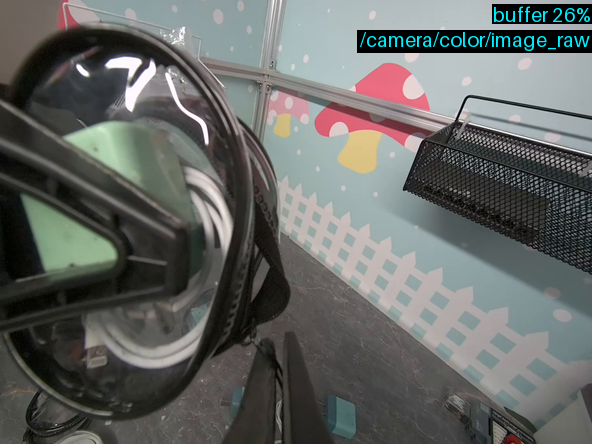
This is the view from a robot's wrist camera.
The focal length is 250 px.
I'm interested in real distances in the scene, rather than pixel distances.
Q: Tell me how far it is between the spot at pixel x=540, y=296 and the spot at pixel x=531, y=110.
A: I'd say 30.3 cm.
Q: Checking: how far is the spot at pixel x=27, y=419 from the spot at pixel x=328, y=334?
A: I get 48.9 cm.
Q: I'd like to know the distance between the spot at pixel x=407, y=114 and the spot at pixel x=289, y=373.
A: Roughly 56.3 cm in a straight line.
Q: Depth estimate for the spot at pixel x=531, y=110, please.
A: Somewhere near 43.9 cm.
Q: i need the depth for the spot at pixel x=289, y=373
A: Maybe 7.4 cm.
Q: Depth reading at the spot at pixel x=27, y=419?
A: 29.7 cm from the camera.
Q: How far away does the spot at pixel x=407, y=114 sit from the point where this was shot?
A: 52.6 cm from the camera.
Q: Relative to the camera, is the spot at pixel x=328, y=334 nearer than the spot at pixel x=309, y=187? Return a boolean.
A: True
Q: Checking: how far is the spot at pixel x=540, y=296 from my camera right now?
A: Roughly 48.7 cm.
